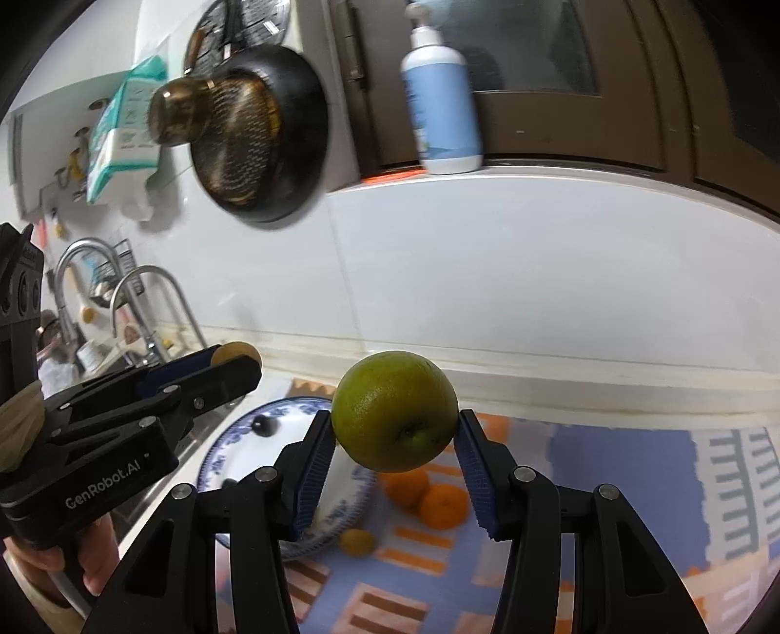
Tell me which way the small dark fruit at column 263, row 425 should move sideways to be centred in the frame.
right
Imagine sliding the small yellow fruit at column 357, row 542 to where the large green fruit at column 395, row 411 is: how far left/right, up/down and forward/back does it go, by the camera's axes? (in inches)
right 1.2 / up 5.5 / back 4.2
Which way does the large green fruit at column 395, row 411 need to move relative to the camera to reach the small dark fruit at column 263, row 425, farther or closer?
farther
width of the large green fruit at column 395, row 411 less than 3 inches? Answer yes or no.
Yes
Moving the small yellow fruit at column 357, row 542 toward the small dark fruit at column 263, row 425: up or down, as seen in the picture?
up
